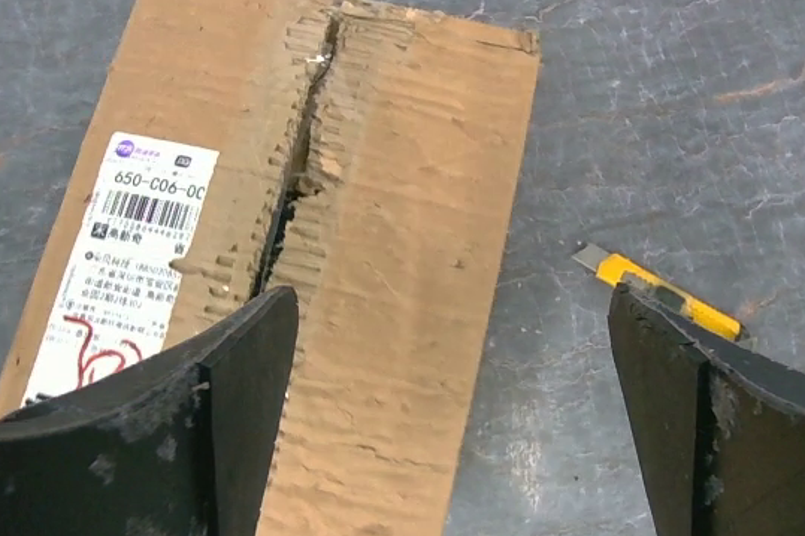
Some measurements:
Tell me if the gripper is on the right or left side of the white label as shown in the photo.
right

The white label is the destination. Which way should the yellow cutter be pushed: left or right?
left

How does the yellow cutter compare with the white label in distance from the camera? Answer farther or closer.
farther

